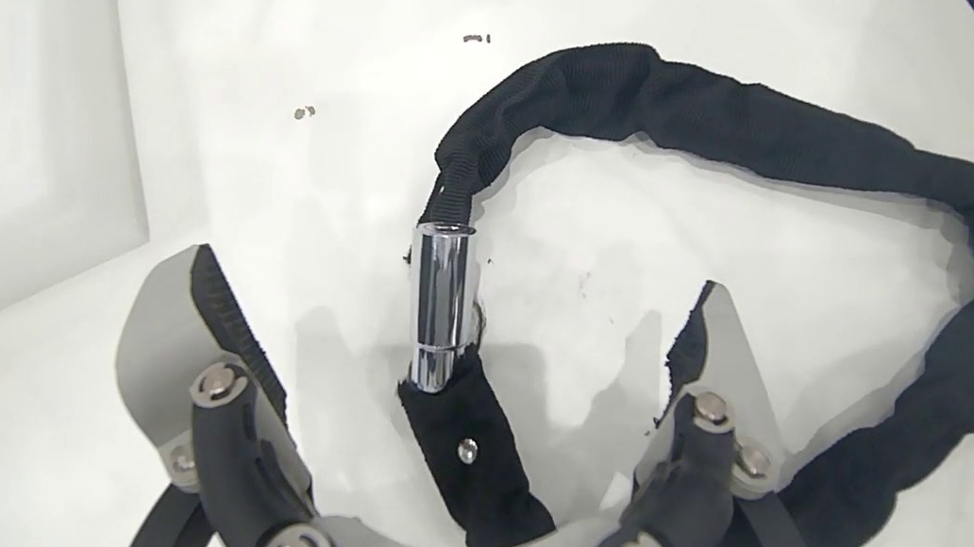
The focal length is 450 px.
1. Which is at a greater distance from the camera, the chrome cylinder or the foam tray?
Probably the foam tray.
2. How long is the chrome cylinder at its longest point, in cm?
Maybe 4.8 cm.
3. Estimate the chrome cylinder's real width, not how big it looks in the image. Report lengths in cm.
I'd put it at 2.0 cm.
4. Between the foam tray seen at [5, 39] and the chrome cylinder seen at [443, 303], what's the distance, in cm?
About 22.4 cm, straight-line.
